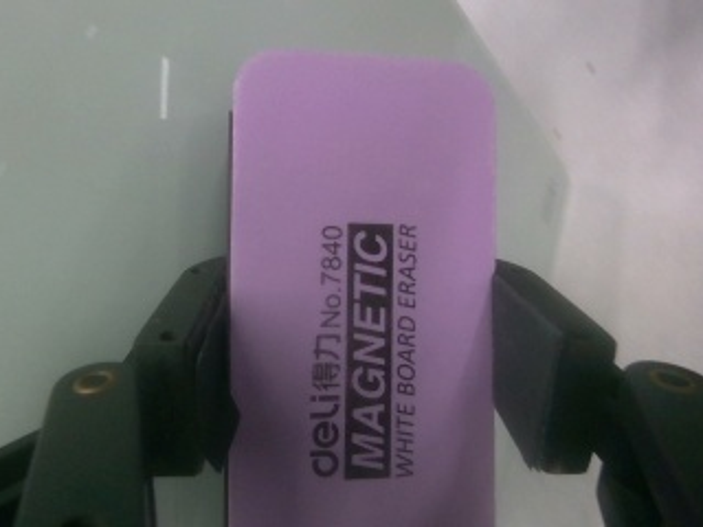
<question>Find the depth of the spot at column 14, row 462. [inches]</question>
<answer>2.3</answer>
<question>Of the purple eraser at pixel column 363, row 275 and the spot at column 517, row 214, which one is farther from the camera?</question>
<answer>spot at column 517, row 214</answer>
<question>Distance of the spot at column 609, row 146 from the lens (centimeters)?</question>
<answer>24.3</answer>
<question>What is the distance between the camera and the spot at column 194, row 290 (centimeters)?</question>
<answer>7.8</answer>
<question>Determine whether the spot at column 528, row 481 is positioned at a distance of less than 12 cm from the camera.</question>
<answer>no</answer>
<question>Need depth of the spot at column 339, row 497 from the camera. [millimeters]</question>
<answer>75</answer>
